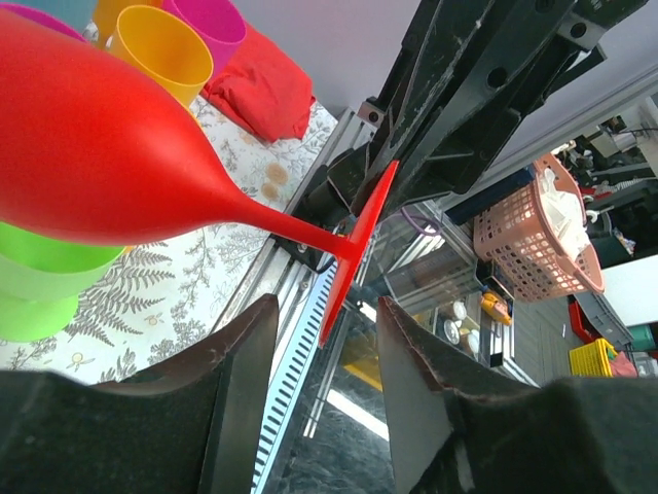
(1) How far laterally do the gripper fingers have to travel to be aligned with the floral cloth near <162, 295>? In centimetres, please. Round it. Use a full sentence.
Solution: The side-to-side move that centers the gripper on the floral cloth near <162, 295> is 17 centimetres left.
(2) What's the depth to the floral cloth near <162, 295>? In centimetres, please. Round it. Use a full sentence.
Solution: The z-distance from the camera to the floral cloth near <162, 295> is 42 centimetres.
